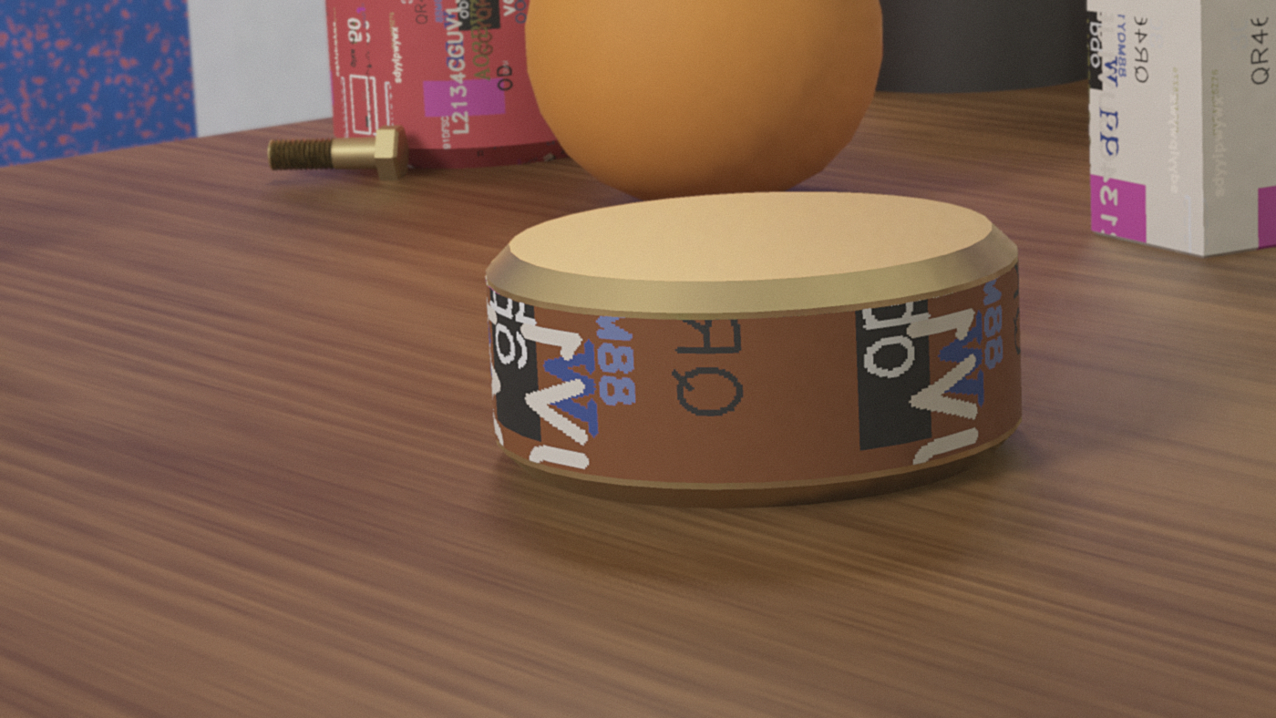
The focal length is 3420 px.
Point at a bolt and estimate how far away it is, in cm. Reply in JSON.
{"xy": [345, 153], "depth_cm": 83.4}
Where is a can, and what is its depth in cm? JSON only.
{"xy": [755, 348], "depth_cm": 50.6}
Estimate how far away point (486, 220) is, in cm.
77.3
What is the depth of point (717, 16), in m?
0.73
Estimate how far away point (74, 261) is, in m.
0.75
